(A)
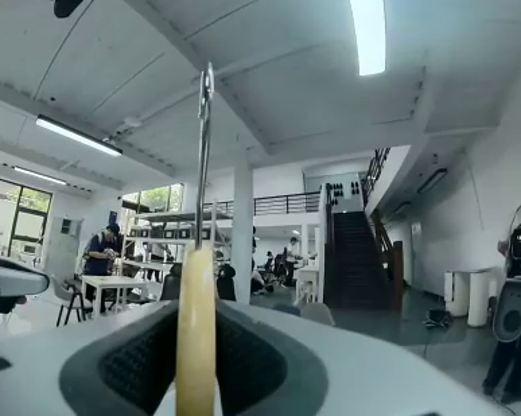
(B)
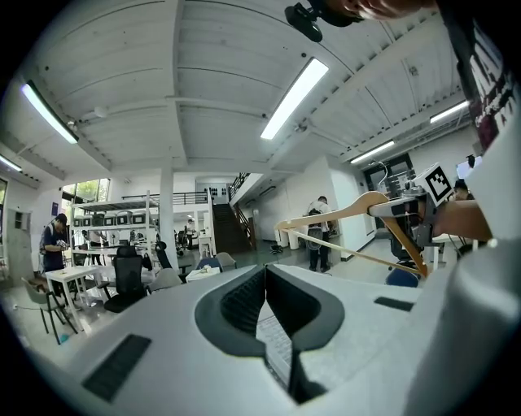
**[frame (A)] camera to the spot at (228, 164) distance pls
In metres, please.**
3.15m

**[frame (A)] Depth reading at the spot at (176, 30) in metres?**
1.15m

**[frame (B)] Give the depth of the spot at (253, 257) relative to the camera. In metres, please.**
3.41m

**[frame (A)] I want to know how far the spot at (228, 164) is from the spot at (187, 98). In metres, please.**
1.35m

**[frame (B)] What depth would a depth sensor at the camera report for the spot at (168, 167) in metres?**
2.17m

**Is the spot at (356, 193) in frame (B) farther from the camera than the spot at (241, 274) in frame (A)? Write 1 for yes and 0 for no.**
1

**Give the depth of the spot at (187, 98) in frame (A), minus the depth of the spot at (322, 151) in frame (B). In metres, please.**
-0.96m

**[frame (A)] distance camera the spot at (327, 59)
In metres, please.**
1.60m

